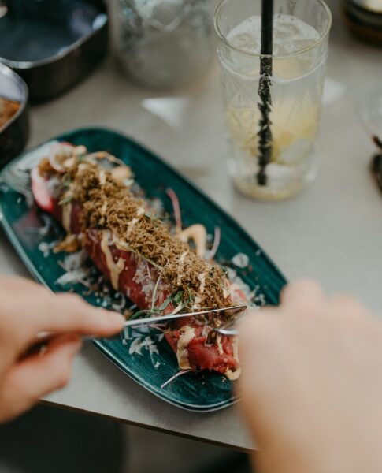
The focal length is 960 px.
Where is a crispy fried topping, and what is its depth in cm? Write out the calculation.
Location: (144, 235)
Edges: (42, 161), (226, 306)
Size in pixels = sqrt((226 - 42)^2 + (306 - 161)^2) = 234 px
Physical size ≈ 15.2 cm
Depth = focal length * physical size / size in pixels = 960 * 15.2 / 234 = 62.4 cm
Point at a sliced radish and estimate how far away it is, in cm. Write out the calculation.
Location: (41, 191)
Edges: (32, 169), (50, 211)
Size in pixels = sqrt((50 - 32)^2 + (211 - 169)^2) = 46 px
Physical size ≈ 3.2 cm
Depth = focal length * physical size / size in pixels = 960 * 3.2 / 46 = 66.8 cm
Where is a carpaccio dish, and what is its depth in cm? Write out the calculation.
Location: (139, 251)
Edges: (50, 150), (239, 374)
Size in pixels = sqrt((239 - 50)^2 + (374 - 150)^2) = 293 px
Physical size ≈ 19.1 cm
Depth = focal length * physical size / size in pixels = 960 * 19.1 / 293 = 62.6 cm
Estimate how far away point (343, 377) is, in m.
0.46
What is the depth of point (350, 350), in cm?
47.4
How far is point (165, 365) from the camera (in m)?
0.59
